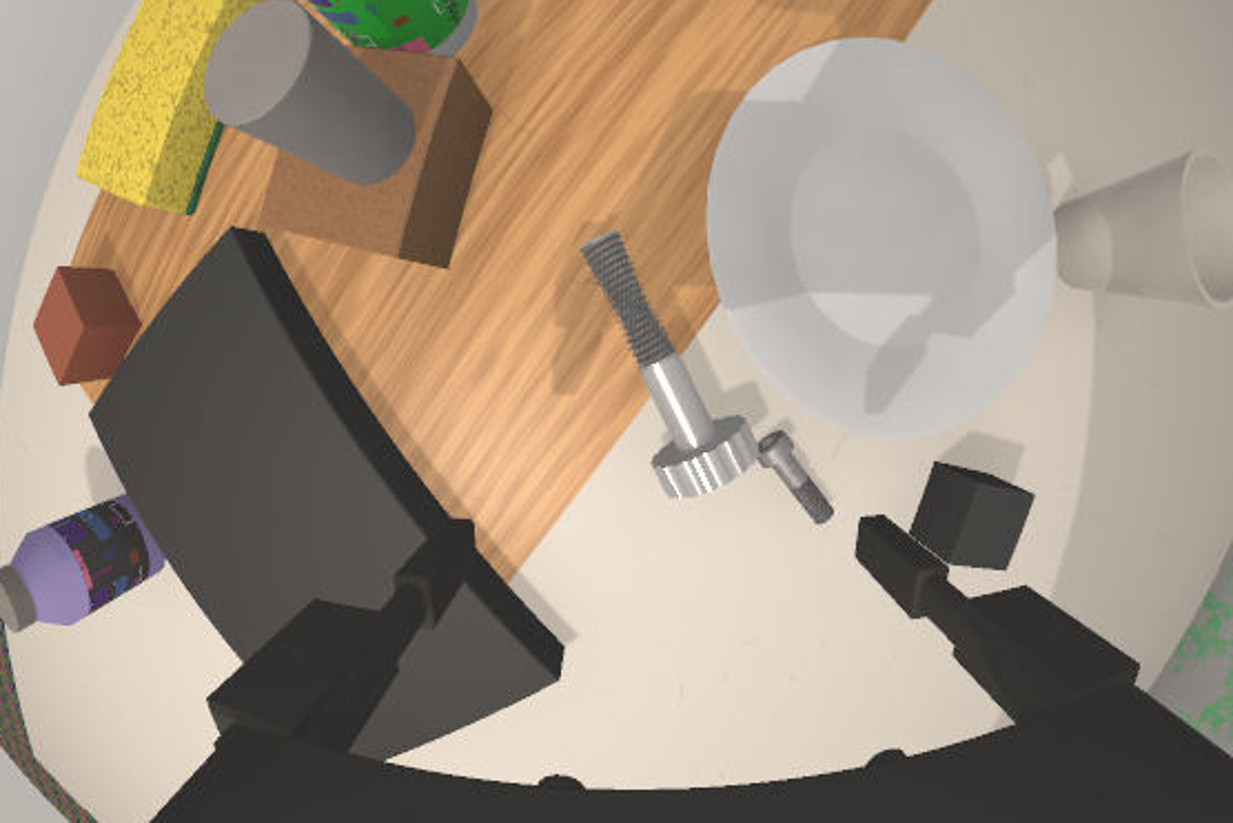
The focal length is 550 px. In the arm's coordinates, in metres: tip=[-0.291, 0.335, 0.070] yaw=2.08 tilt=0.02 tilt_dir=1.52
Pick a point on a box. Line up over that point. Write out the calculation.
Box: pixel (415, 191)
Spot straight below the gripper: (652, 460)
Offset right in the picture: about -0.078 m
Offset up in the picture: about 0.096 m
Picture right, in the arm's axes = (cos(yaw), sin(yaw)) = (cos(2.08), sin(2.08)) = (-0.487, 0.873)
Picture up, in the arm's axes = (-sin(yaw), cos(yaw)) = (-0.873, -0.487)
Move = offset right * picture right + offset up * picture up = -0.078 * (-0.487, 0.873) + 0.096 * (-0.873, -0.487) = (-0.046, -0.115) m
New position = tip + move = (-0.291, 0.335) + (-0.046, -0.115) = (-0.337, 0.220) m
Distance to move = sqrt((-0.046)^2 + (-0.115)^2) = 0.124 m
Already lined up (within 0.02 m)? 0.124 >= 0.02, so no
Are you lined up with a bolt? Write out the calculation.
Bolt: pixel (670, 387)
Spot straight below the gripper: (652, 460)
Offset right in the picture: about 0.004 m
Offset up in the picture: about 0.033 m
Picture right, in the arm's axes = (cos(yaw), sin(yaw)) = (cos(2.08), sin(2.08)) = (-0.487, 0.873)
Picture up, in the arm's axes = (-sin(yaw), cos(yaw)) = (-0.873, -0.487)
Move = offset right * picture right + offset up * picture up = 0.004 * (-0.487, 0.873) + 0.033 * (-0.873, -0.487) = (-0.031, -0.013) m
New position = tip + move = (-0.291, 0.335) + (-0.031, -0.013) = (-0.322, 0.322) m
Distance to move = sqrt((-0.031)^2 + (-0.013)^2) = 0.034 m
Lined up (within 0.02 m)? 0.034 >= 0.02, so no
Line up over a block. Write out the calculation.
Block: pixel (970, 517)
Spot straight below the gripper: (652, 460)
Offset right in the picture: about 0.127 m
Offset up in the picture: about -0.021 m
Picture right, in the arm's axes = (cos(yaw), sin(yaw)) = (cos(2.08), sin(2.08)) = (-0.487, 0.873)
Picture up, in the arm's axes = (-sin(yaw), cos(yaw)) = (-0.873, -0.487)
Move = offset right * picture right + offset up * picture up = 0.127 * (-0.487, 0.873) + (-0.021) * (-0.873, -0.487) = (-0.044, 0.121) m
New position = tip + move = (-0.291, 0.335) + (-0.044, 0.121) = (-0.335, 0.456) m
Distance to move = sqrt((-0.044)^2 + 0.121^2) = 0.129 m
Already lined up (within 0.02 m)? 0.129 >= 0.02, so no
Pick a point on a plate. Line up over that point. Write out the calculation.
Plate: pixel (881, 238)
Spot straight below the gripper: (652, 460)
Offset right in the picture: about 0.094 m
Offset up in the picture: about 0.092 m
Picture right, in the arm's axes = (cos(yaw), sin(yaw)) = (cos(2.08), sin(2.08)) = (-0.487, 0.873)
Picture up, in the arm's axes = (-sin(yaw), cos(yaw)) = (-0.873, -0.487)
Move = offset right * picture right + offset up * picture up = 0.094 * (-0.487, 0.873) + 0.092 * (-0.873, -0.487) = (-0.126, 0.037) m
New position = tip + move = (-0.291, 0.335) + (-0.126, 0.037) = (-0.417, 0.372) m
Distance to move = sqrt((-0.126)^2 + 0.037^2) = 0.131 m
Already lined up (within 0.02 m)? 0.131 >= 0.02, so no
